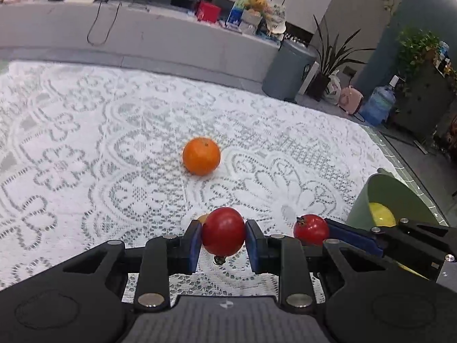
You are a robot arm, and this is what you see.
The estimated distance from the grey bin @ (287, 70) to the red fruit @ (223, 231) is 161.1 centimetres.
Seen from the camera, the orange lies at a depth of 27.8 centimetres.
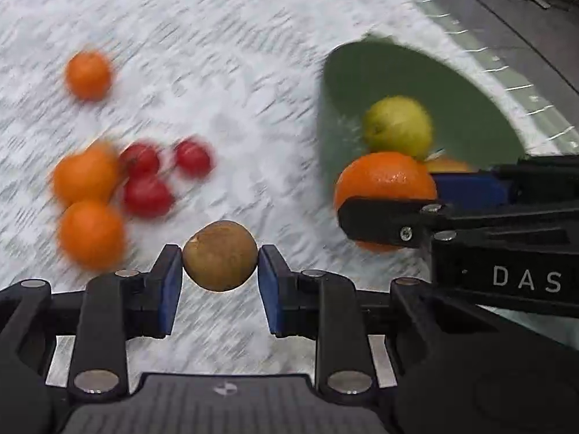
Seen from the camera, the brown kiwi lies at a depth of 14.3 centimetres.
